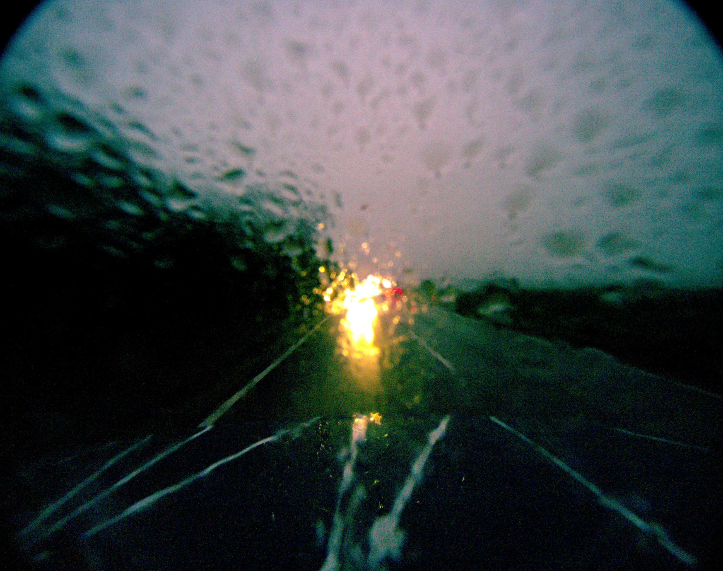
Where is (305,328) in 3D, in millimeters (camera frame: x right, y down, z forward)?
(-2522, 1749, 11221)

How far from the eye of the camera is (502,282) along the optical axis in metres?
18.1

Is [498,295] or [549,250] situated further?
[498,295]

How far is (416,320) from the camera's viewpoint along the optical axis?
39.6 feet

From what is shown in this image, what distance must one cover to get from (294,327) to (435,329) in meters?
5.96

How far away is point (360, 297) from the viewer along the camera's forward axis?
27891mm

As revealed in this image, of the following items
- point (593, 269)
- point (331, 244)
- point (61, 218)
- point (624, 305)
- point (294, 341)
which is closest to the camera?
point (593, 269)

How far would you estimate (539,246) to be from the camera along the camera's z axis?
2318mm

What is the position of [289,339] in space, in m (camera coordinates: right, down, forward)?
(-2.57, 1.78, 8.82)

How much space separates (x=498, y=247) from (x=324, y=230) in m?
25.3

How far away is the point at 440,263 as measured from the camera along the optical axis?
2476 mm

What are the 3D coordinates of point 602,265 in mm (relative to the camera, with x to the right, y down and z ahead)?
(1758, -165, 1867)

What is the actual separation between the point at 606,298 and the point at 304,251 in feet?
172

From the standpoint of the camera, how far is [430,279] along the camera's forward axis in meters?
2.49

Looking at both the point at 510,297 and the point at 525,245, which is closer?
the point at 525,245

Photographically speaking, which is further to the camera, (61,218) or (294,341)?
(61,218)

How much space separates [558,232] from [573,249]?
39cm

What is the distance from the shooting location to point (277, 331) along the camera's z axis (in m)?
10.7

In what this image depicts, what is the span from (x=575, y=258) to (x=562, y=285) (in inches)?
13.8

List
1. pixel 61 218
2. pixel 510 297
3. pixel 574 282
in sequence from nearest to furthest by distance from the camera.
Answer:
1. pixel 574 282
2. pixel 61 218
3. pixel 510 297

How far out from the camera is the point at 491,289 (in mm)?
17839

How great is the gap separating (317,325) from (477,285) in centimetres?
1359

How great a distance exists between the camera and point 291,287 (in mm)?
29664
